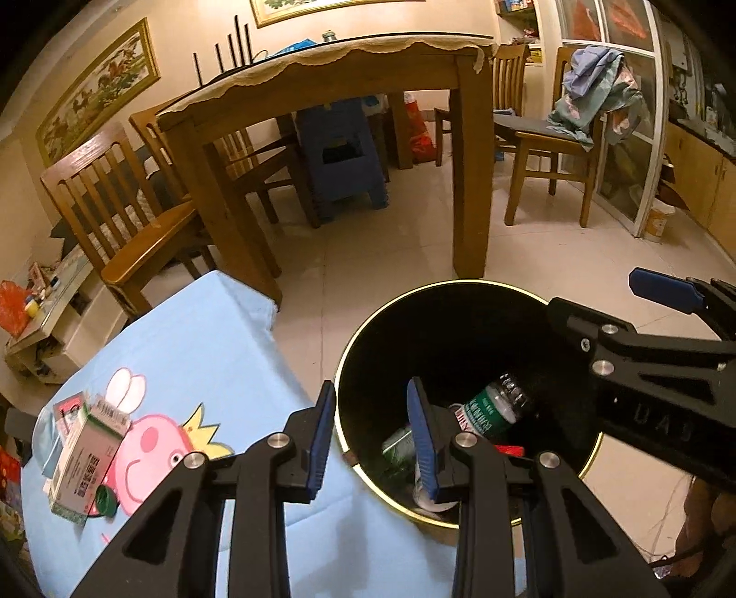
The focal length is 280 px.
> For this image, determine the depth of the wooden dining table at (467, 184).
65.9 cm.
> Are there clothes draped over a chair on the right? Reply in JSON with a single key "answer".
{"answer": "yes"}
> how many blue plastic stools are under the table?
one
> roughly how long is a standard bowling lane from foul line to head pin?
about 18 m (60 ft)
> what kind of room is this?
a home dining area
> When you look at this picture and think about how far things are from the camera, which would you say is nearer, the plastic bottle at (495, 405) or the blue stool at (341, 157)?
The plastic bottle.
